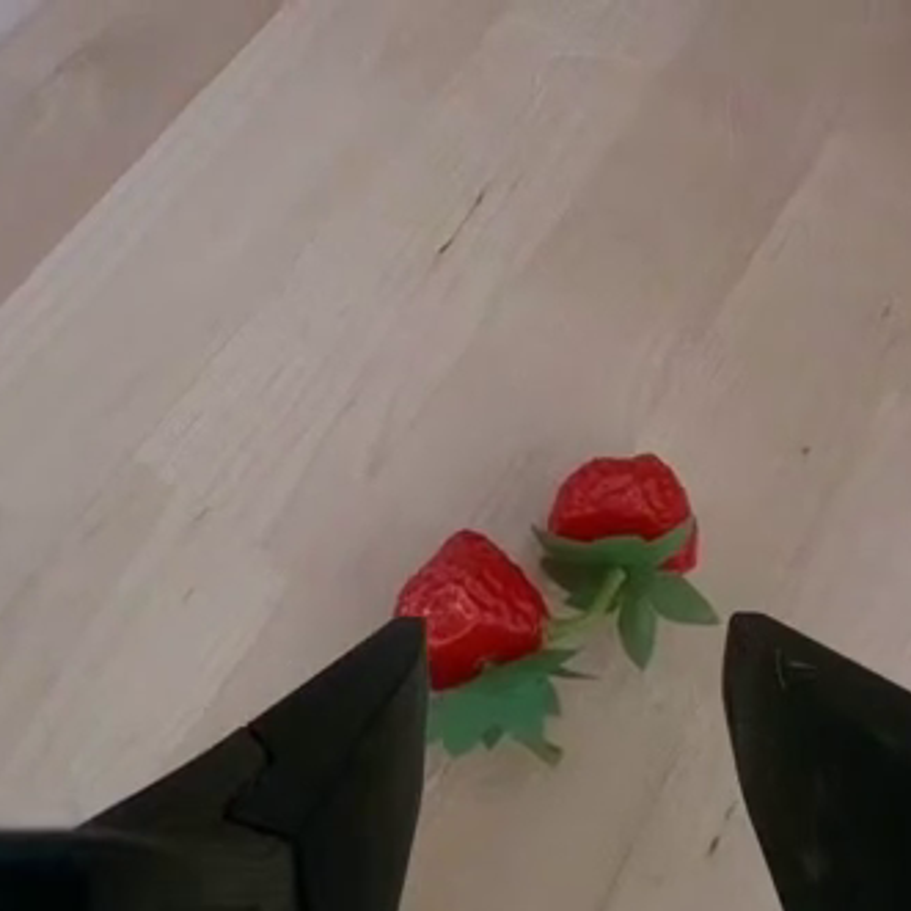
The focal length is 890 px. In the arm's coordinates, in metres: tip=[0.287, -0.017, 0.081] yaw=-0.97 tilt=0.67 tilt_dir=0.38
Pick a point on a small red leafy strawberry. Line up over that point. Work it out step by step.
Small red leafy strawberry: pixel (620, 538)
Going straight down, the gripper lands at: (472, 705)
Error right in the picture ≈ 0.029 m
Error up in the picture ≈ 0.032 m
Picture right, in the arm's axes = (cos(yaw), sin(yaw)) = (cos(-0.97), sin(-0.97)) = (0.565, -0.825)
Picture up, in the arm's axes = (-sin(yaw), cos(yaw)) = (0.825, 0.565)
Move = error right × picture right + error up × picture up = 0.029 × (0.565, -0.825) + 0.032 × (0.825, 0.565) = (0.043, -0.006) m
New position = tip + move = (0.287, -0.017) + (0.043, -0.006) = (0.330, -0.023) m
Length of the move = √(0.043² + (-0.006)²) = 0.043 m
Lined up to begin with (within 0.02 m)? 0.043 ≥ 0.02, so no
